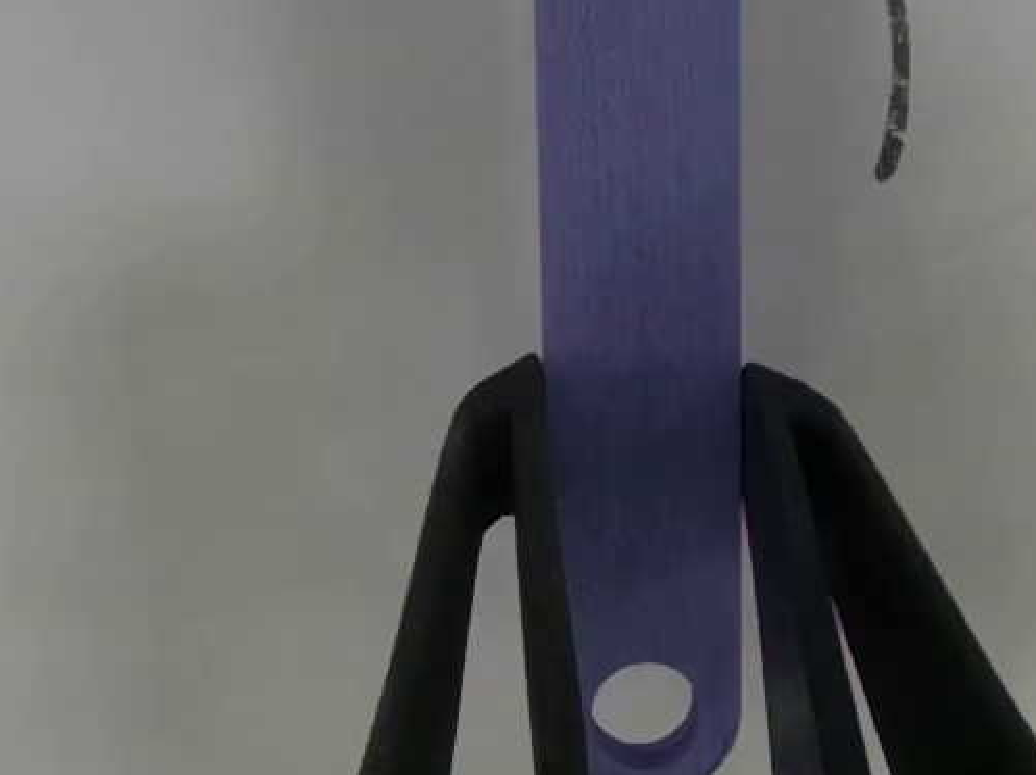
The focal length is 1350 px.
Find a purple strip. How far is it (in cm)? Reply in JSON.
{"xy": [634, 28], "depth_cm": 11.9}
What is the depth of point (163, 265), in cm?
14.7
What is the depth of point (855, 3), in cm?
14.2
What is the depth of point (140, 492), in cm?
14.9
